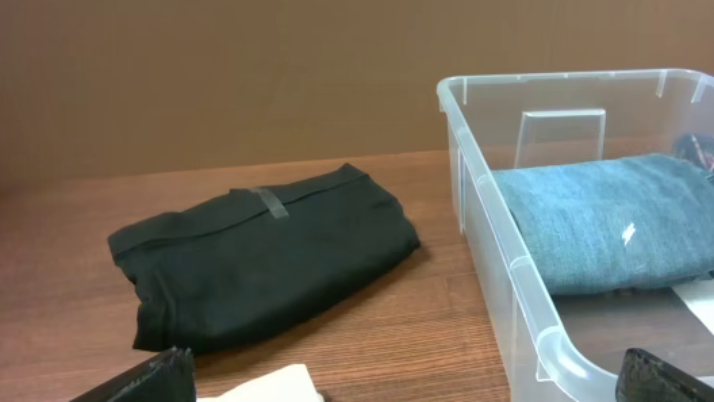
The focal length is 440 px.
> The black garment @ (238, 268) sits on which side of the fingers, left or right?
Left.
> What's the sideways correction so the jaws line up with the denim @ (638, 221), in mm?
Right by 180 mm.
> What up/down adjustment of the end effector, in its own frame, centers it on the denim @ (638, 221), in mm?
Down by 84 mm.
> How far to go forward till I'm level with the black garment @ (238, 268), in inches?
8.6 in.
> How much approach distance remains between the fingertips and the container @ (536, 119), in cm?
39.3 cm.
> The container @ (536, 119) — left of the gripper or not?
No.
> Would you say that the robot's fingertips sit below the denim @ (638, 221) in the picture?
Yes.
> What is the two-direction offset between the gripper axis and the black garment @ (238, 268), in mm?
Left by 134 mm, down by 117 mm.
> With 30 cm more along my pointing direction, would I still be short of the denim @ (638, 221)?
No.
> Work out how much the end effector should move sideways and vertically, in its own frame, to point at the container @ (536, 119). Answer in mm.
Right by 133 mm, down by 42 mm.
